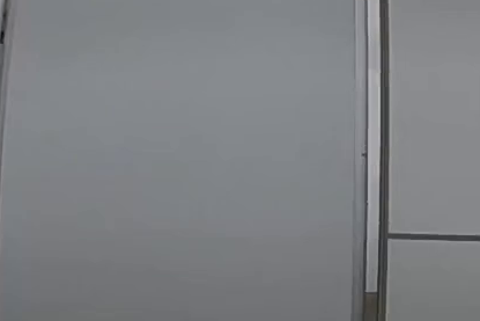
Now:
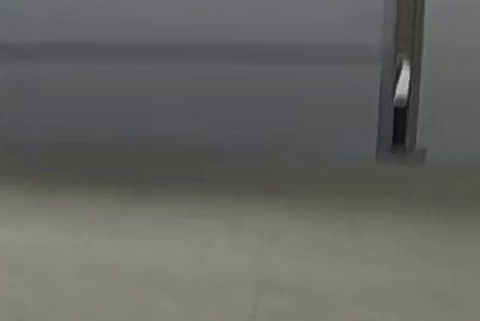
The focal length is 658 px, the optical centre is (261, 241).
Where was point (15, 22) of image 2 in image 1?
[29, 312]
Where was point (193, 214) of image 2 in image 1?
out of view
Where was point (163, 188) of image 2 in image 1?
out of view
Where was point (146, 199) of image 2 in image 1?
out of view
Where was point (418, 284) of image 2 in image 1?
out of view
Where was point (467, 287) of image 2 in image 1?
out of view
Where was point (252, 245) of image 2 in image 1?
out of view
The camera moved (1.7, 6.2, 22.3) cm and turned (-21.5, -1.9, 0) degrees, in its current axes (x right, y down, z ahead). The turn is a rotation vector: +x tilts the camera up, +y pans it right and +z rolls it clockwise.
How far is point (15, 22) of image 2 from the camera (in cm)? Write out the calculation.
Match in image 1: (29, 312)
Lens distortion: too large to triangulate
Depth by eye ≈ 141.7 cm
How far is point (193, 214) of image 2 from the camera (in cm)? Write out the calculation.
Match in image 1: out of view, so can't triangulate
Depth by eye ≈ 73.3 cm
